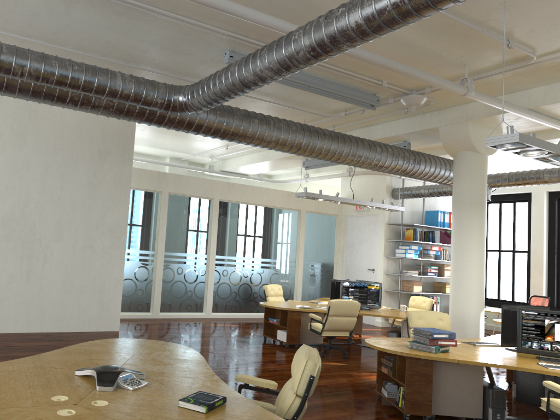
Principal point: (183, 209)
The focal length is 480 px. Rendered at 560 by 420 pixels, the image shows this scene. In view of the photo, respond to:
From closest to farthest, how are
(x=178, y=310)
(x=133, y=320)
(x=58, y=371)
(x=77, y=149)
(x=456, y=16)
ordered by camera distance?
(x=58, y=371)
(x=456, y=16)
(x=77, y=149)
(x=133, y=320)
(x=178, y=310)

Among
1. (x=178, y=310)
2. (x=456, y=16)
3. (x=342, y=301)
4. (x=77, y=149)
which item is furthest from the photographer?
(x=178, y=310)

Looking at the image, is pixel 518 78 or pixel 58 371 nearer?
pixel 58 371

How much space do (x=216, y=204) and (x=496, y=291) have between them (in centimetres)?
1337

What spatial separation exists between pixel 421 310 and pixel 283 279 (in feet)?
20.4

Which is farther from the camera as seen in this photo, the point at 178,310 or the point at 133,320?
the point at 178,310

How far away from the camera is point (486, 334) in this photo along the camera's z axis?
12.9 m

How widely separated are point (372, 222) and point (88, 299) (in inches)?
332

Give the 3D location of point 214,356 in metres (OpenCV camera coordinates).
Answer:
(0.50, 2.36, 7.81)

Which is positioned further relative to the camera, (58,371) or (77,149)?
(77,149)

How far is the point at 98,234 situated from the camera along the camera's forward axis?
9325 mm

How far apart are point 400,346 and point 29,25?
6.06m

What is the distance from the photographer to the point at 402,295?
43.9 ft

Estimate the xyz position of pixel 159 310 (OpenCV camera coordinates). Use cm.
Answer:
(-56, 239, 1155)

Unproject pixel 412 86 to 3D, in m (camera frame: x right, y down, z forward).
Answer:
(3.55, -1.91, 7.49)

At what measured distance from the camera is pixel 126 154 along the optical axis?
9.65 meters

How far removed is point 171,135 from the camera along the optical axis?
11903 mm

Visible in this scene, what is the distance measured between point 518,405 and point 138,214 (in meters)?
7.88

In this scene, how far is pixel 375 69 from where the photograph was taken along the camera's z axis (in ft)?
22.8

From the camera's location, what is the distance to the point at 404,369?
18.2 ft

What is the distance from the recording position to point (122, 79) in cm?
563

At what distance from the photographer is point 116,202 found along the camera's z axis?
9.52m

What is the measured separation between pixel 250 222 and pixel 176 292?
9.25 ft
